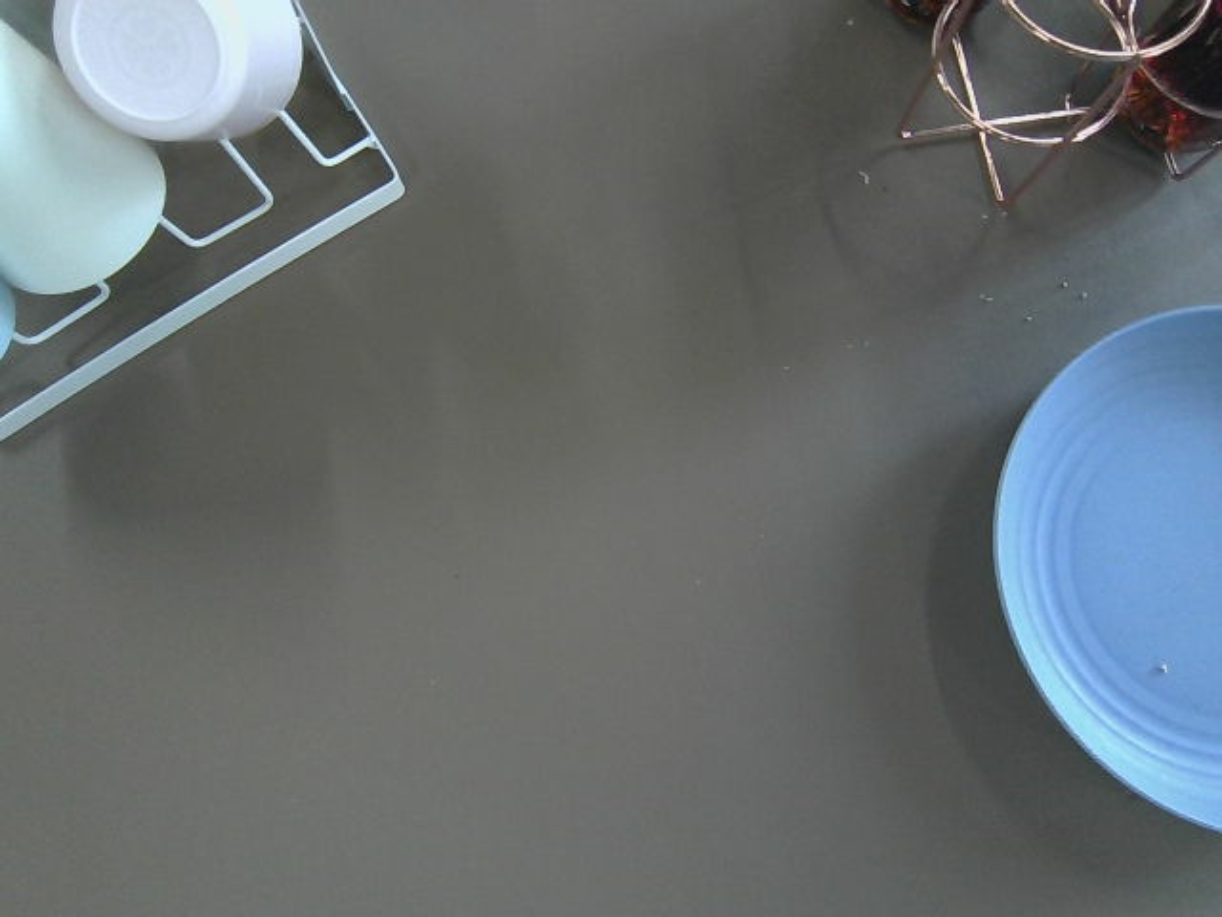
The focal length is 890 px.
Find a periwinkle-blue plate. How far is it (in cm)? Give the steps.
Pixel: (1127, 574)
Edge pixels: (1107, 335), (1107, 770)
Apparent span = 770 - 335 = 435 px
Actual span ≈ 18.4 cm
Depth = focal length * actual span / apparent span = 890 * 18.4 / 435 = 37.6 cm
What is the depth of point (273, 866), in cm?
37.6
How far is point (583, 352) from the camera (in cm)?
42.0
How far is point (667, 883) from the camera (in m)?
0.374
